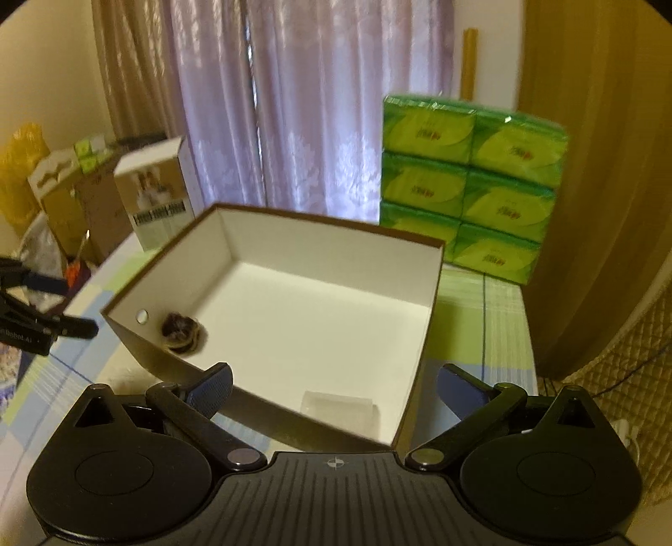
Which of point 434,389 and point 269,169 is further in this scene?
point 269,169

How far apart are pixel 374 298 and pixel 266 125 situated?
1154mm

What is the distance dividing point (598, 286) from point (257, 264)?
731 mm

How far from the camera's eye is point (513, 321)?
399mm

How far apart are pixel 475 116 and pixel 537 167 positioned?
0.345 ft

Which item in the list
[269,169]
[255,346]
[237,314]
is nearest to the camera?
[255,346]

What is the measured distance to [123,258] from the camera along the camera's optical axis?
0.55m

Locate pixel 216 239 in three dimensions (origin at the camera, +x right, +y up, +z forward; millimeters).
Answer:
(-186, 81, 465)

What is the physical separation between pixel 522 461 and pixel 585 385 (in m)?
0.85

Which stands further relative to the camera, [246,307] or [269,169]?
[269,169]

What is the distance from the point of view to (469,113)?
0.33 m

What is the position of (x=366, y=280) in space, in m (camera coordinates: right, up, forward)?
(0.043, 0.015, 0.433)

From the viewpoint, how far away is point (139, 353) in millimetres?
311

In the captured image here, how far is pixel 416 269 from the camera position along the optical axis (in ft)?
1.27

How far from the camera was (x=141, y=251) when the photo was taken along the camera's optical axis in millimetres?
559

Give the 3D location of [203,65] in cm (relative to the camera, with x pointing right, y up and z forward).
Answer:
(-60.0, 103.2, 107.0)

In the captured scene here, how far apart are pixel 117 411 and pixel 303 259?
0.40 meters

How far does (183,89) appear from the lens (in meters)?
1.16

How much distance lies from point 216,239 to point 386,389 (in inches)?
13.18

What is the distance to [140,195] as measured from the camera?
1.556 ft

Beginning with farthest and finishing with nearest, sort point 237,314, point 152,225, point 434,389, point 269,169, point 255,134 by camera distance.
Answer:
point 269,169, point 255,134, point 152,225, point 237,314, point 434,389

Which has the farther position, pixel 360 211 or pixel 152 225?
pixel 360 211

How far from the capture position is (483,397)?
3.60 inches
